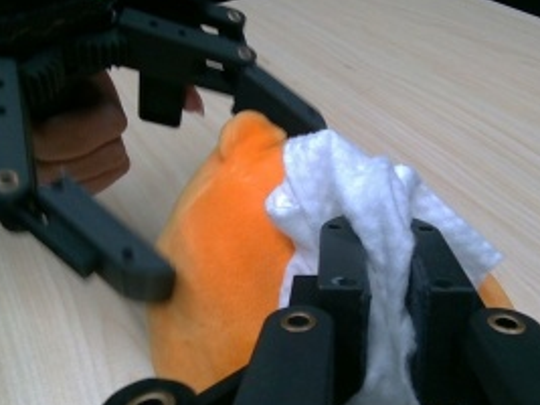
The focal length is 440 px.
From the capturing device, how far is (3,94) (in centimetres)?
13.6

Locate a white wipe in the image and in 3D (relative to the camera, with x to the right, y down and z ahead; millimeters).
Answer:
[369, 209], at (22, 2, 94)

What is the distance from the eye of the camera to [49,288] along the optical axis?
254mm

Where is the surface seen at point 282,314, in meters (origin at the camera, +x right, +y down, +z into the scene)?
(0.002, 0.018, 0.070)

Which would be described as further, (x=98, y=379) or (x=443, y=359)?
(x=98, y=379)

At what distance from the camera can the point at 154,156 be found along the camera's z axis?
335 mm

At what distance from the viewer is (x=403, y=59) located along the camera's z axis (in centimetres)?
42.1

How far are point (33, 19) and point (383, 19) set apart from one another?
43.1 cm

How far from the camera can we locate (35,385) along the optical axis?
0.697 ft

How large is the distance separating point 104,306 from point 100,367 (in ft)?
0.115

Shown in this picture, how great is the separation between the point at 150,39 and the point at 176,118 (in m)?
0.040

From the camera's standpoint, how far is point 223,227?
0.116m

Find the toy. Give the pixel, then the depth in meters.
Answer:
(215, 250), 0.112 meters

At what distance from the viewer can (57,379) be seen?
213 mm

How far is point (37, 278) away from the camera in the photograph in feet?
0.852

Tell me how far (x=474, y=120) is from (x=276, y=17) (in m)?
0.281

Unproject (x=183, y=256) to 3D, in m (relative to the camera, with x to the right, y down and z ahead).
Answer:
(-0.022, 0.014, 0.116)

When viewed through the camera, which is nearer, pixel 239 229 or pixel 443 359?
pixel 443 359

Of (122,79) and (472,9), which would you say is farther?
(472,9)
